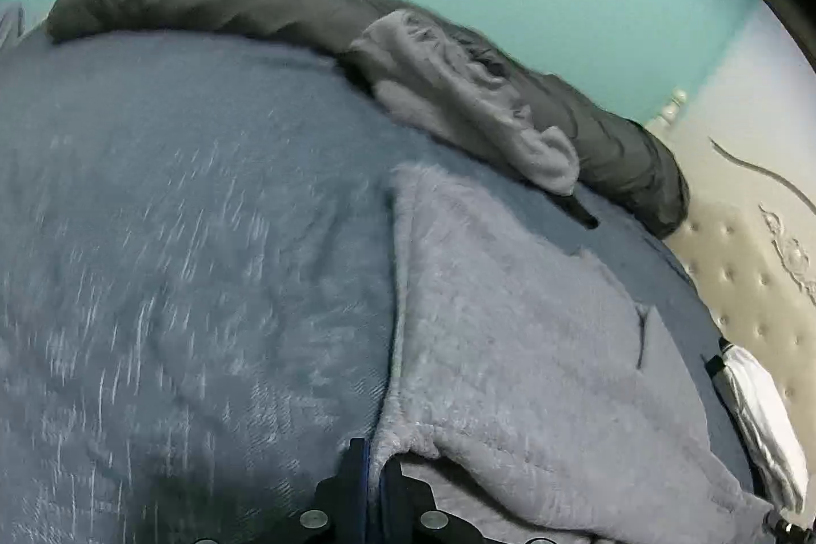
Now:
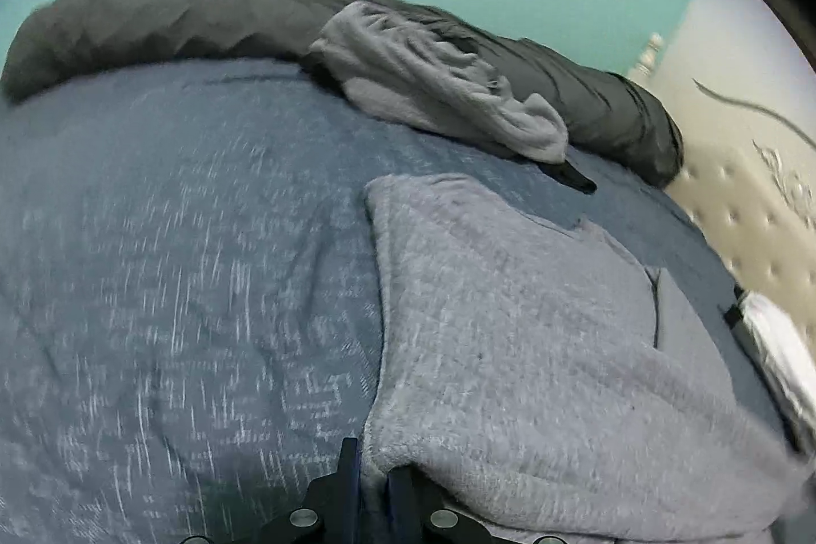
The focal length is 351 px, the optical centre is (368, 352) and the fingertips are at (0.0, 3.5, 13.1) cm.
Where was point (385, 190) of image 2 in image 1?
[412, 177]
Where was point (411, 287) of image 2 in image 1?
[430, 270]
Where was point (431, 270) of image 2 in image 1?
[449, 258]
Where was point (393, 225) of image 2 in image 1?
[417, 210]
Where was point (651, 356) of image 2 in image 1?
[633, 375]
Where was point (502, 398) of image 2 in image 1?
[511, 385]
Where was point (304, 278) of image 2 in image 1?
[318, 242]
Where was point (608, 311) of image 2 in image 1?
[599, 330]
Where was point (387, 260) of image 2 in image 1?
[406, 241]
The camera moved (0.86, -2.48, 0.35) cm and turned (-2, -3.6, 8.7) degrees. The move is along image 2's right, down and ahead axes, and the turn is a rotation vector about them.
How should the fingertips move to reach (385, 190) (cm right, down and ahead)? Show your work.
Same point in image 1: (412, 177)
Lens distortion: too large to triangulate
Depth by eye ≈ 21.4 cm
Right of the camera ≈ 1.1 cm
Down from the camera ≈ -10.7 cm
Offset = (right, down, depth) − fingertips = (1.1, -10.7, 21.4) − (0.0, 3.5, 13.1) = (1.1, -14.2, 8.3) cm
If I closed now, would that point be between the fingertips? no
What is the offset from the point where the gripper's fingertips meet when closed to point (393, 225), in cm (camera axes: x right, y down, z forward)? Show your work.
Same point in image 1: (417, 210)
Lens distortion: too large to triangulate
Depth by eye ≈ 19.5 cm
Right of the camera ≈ 1.5 cm
Down from the camera ≈ -7.4 cm
Offset = (right, down, depth) − fingertips = (1.5, -7.4, 19.5) − (0.0, 3.5, 13.1) = (1.5, -10.9, 6.4) cm
If I closed now, would that point be between the fingertips? no
